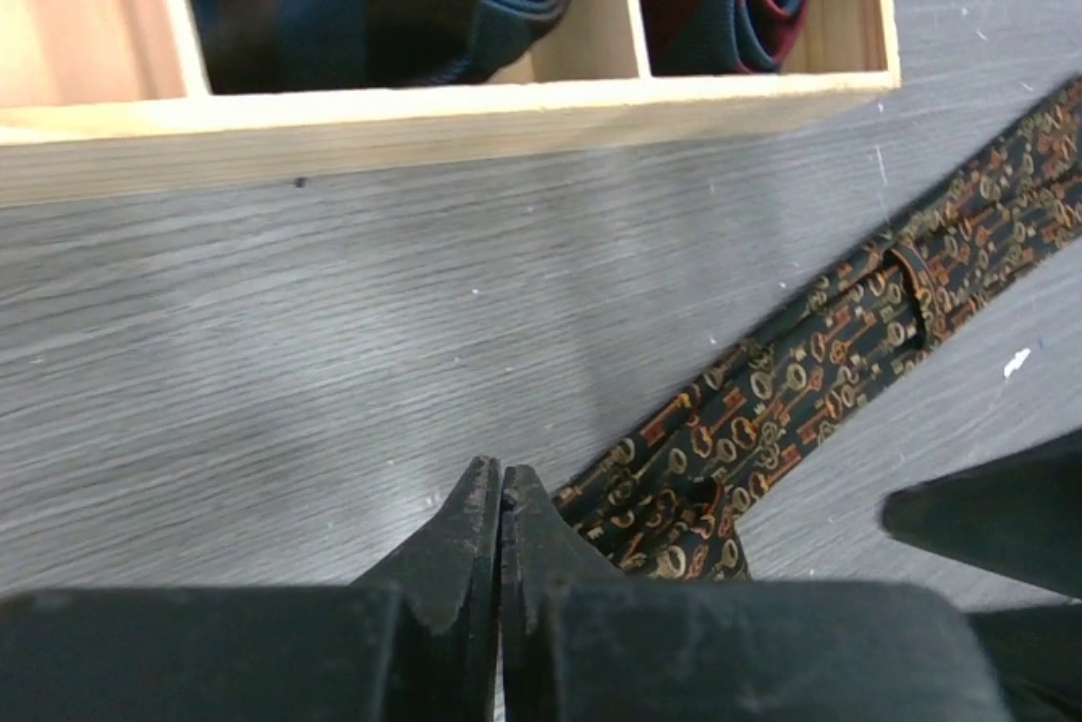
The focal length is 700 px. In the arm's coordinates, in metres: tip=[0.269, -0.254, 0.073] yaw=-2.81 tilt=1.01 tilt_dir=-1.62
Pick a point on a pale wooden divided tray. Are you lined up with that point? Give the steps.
Pale wooden divided tray: at (49, 89)
Going straight down, the gripper lands at: (399, 462)
Offset right in the picture: about -0.085 m
Offset up in the picture: about 0.084 m
Picture right, in the arm's axes = (cos(yaw), sin(yaw)) = (cos(-2.81), sin(-2.81)) = (-0.946, -0.326)
Picture up, in the arm's axes = (-sin(yaw), cos(yaw)) = (0.326, -0.946)
Move = offset right * picture right + offset up * picture up = -0.085 * (-0.946, -0.326) + 0.084 * (0.326, -0.946) = (0.108, -0.052) m
Target = tip + move = (0.269, -0.254) + (0.108, -0.052) = (0.377, -0.306) m
Length of the move = sqrt(0.108^2 + (-0.052)^2) = 0.120 m
Lined up (within 0.02 m)? 0.120 >= 0.02, so no
